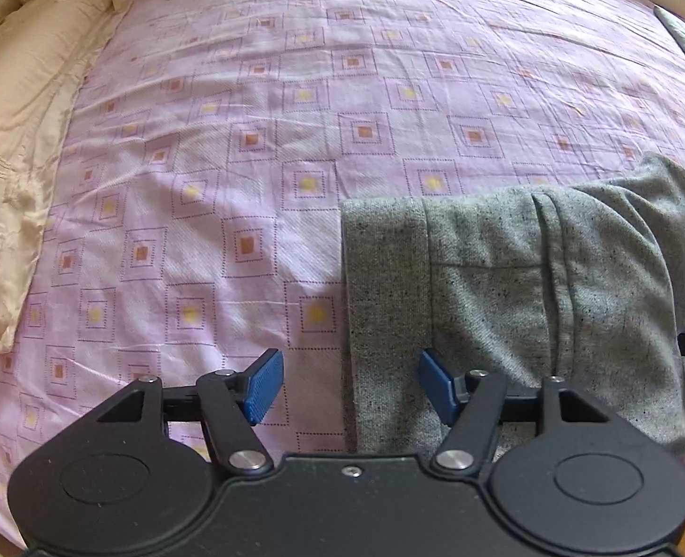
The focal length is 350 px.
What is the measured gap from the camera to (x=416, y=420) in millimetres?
148

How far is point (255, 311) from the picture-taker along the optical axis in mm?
201

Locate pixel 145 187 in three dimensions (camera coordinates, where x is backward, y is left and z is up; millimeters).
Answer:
(-234, 151, 69)

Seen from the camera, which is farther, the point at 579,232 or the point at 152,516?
the point at 579,232

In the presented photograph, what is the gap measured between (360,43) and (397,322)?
26.4 centimetres

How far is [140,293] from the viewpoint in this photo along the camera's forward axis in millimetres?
209

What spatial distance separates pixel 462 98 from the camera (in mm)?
248

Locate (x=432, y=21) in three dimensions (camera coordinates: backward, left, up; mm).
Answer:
(-288, -92, 270)

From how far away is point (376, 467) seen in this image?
0.060m

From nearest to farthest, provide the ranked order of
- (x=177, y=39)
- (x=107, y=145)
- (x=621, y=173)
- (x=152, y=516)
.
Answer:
(x=152, y=516) < (x=621, y=173) < (x=107, y=145) < (x=177, y=39)

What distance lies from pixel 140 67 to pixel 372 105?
27.3 centimetres

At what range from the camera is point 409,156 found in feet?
0.756

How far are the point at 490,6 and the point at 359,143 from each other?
297 millimetres

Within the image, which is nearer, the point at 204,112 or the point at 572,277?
the point at 572,277

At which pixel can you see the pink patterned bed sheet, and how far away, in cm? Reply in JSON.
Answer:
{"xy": [254, 154], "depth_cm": 23.6}

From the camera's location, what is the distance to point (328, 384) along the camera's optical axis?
18.7 cm

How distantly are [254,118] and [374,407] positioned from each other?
0.222 m

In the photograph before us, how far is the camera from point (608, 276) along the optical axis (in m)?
0.161
